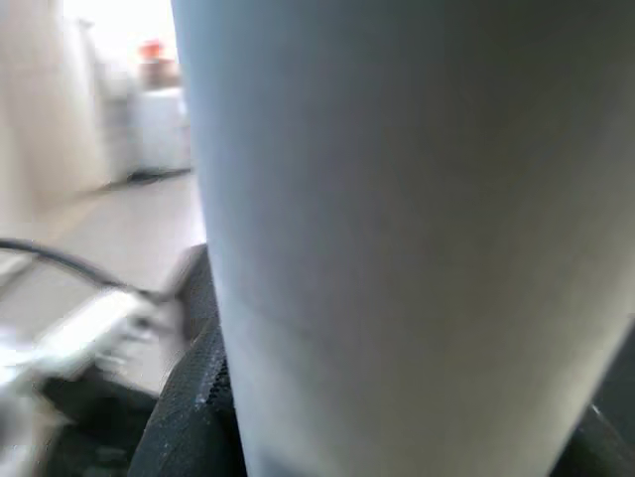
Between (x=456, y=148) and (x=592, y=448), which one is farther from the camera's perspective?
(x=592, y=448)

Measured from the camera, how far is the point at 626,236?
0.152 feet

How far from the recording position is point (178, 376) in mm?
66

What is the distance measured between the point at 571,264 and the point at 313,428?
0.135ft

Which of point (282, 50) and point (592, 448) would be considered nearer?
point (282, 50)

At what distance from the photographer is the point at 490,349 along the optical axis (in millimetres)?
49

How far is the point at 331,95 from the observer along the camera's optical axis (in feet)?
0.13

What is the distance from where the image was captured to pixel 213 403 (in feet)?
0.21

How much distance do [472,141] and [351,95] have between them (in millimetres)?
13

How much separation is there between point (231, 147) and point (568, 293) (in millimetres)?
44

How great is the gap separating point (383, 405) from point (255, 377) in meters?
0.02

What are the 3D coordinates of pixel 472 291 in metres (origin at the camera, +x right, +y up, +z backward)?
(0.018, -0.007, -0.046)

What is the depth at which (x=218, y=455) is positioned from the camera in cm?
6.1

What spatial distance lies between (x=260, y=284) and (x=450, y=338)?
2.5 centimetres

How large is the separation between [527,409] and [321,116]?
4.9cm

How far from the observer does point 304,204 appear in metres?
0.04

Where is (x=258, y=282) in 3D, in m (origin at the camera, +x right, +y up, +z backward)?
(-0.008, -0.007, -0.053)

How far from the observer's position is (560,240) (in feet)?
0.14

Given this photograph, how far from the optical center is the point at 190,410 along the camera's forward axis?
6.2 cm

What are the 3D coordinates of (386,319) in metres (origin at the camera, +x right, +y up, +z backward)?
(0.008, -0.010, -0.048)
